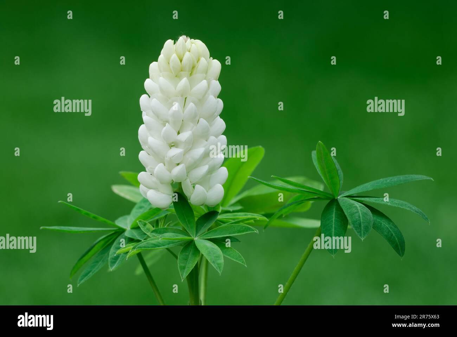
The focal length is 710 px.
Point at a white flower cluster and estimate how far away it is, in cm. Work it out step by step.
Pixel: (182, 126)
Endpoints: (183, 36), (190, 202)
Span in pixels = √((190 - 183)² + (202 - 36)²) = 166 px
Real span ≈ 9.9 cm
Depth = focal length × real span / span in pixels = 710 × 9.9 / 166 = 42.3 cm
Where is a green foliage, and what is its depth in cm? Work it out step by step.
Pixel: (345, 203)
Endpoints: (250, 177), (429, 221)
Span in pixels = √((429 - 250)² + (221 - 177)²) = 184 px
Real span ≈ 11.1 cm
Depth = focal length × real span / span in pixels = 710 × 11.1 / 184 = 42.8 cm
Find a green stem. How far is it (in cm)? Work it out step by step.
Pixel: (297, 270)
Endpoints: (277, 304), (319, 226)
Span in pixels = √((319 - 277)² + (304 - 226)²) = 89 px
Real span ≈ 5.4 cm
Depth = focal length × real span / span in pixels = 710 × 5.4 / 89 = 43.1 cm
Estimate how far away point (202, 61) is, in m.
0.421
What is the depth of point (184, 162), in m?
0.421
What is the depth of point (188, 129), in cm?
41.9
